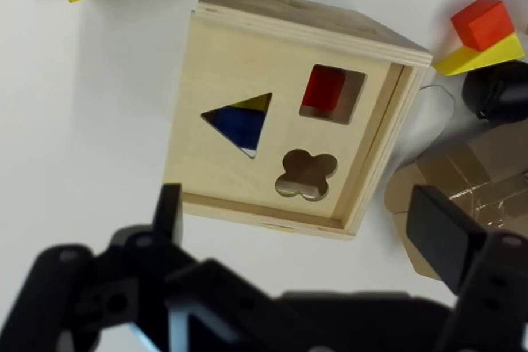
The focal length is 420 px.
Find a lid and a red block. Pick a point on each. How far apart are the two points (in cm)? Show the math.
Lid: pixel (282, 122), depth ≈ 27.7 cm
Red block: pixel (482, 24), depth ≈ 34.9 cm
Offset in the image plane ≈ 19.6 cm
Depth offset = 34.9 - 27.7 = 7.2 cm
Distance = √(offset in the image plane² + depth offset²) = √(19.6² + 7.2²) = 20.9 cm
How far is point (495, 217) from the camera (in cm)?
38.6
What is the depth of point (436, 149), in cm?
42.5
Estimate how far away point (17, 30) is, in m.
0.376
